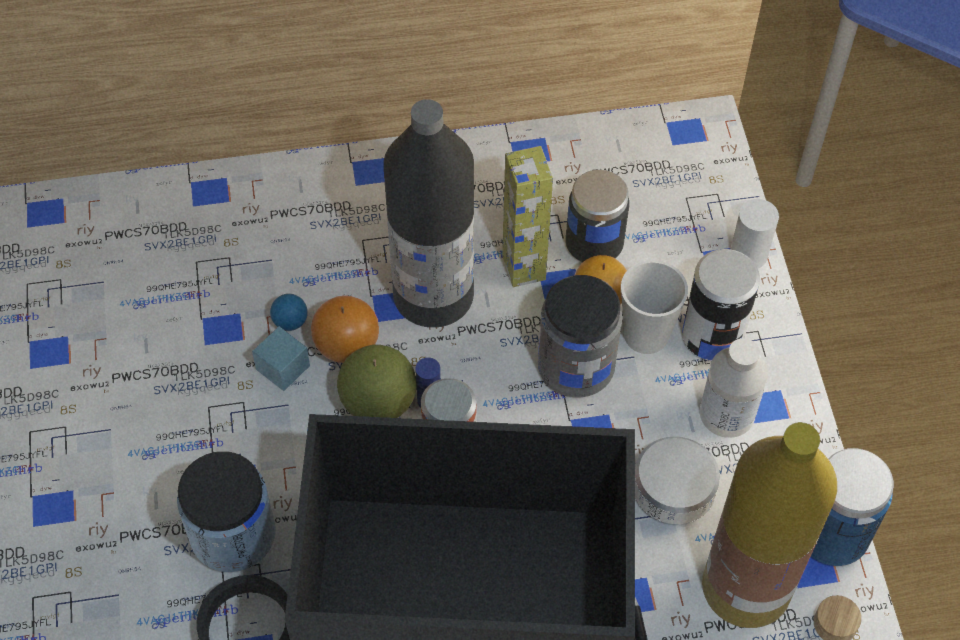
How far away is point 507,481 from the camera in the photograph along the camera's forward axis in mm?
1576

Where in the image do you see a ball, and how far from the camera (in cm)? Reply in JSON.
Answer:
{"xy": [288, 312], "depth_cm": 171.1}

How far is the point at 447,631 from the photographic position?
4.578ft

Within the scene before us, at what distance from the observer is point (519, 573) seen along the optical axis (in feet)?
5.225

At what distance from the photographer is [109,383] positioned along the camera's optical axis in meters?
1.706

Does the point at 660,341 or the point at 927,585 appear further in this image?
the point at 927,585

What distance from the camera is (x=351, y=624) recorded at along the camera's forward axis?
1.393 meters

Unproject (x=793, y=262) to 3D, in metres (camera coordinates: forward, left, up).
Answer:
(2.774, -0.536, 0.098)

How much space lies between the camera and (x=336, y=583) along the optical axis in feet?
5.204

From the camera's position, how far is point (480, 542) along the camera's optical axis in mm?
1610

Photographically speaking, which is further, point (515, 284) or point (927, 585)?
point (927, 585)

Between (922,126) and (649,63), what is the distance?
124.7cm

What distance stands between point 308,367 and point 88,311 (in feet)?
0.825

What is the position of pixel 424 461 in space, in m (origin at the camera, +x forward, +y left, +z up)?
(1.549, 0.053, -0.135)

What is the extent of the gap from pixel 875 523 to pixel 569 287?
1.228 ft

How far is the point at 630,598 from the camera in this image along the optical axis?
1.402m

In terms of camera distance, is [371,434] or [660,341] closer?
[371,434]

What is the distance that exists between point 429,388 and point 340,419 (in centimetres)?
10.3
